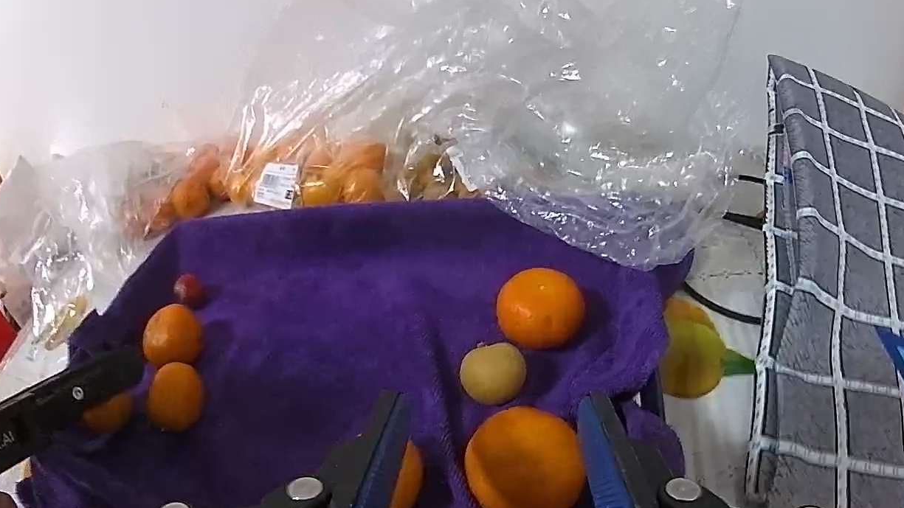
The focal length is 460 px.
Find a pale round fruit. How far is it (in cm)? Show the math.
Position in the image: (491, 371)
Edges: (460, 374), (526, 374)
Span in the image = 526 - 460 = 66 px
Actual span ~ 2.8 cm
Depth = focal length * actual span / span in the image = 460 * 2.8 / 66 = 19.5 cm
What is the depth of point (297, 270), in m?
0.28
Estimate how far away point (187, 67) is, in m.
0.39
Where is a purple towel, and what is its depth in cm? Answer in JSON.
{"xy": [327, 308], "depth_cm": 25.4}
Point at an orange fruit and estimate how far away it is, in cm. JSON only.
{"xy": [523, 461], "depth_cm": 13.6}
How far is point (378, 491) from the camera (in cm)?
8.2
